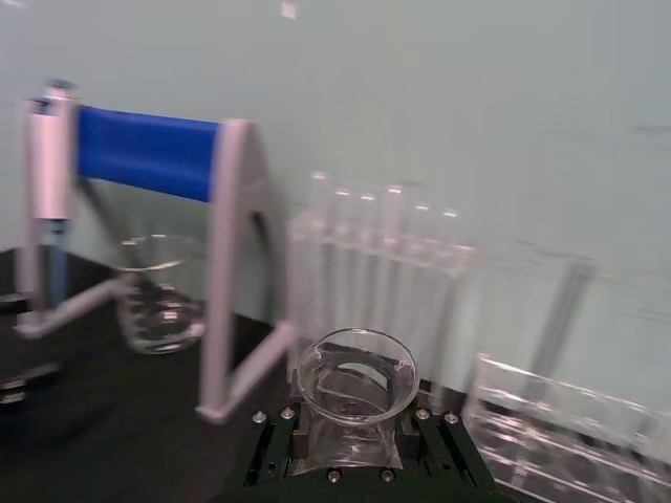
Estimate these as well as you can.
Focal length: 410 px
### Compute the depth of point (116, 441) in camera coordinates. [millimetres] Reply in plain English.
Point (116, 441) sits 371 millimetres from the camera.

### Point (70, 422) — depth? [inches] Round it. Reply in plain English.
Relative to the camera, point (70, 422) sits at a depth of 15 inches.

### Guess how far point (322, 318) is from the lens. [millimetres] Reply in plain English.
Point (322, 318) has a depth from the camera of 485 millimetres.

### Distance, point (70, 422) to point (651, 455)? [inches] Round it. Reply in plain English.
Going straight from point (70, 422) to point (651, 455) covers 21 inches.

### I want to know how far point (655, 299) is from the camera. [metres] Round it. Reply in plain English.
Point (655, 299) is at a depth of 0.32 metres.

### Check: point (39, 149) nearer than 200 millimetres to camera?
no

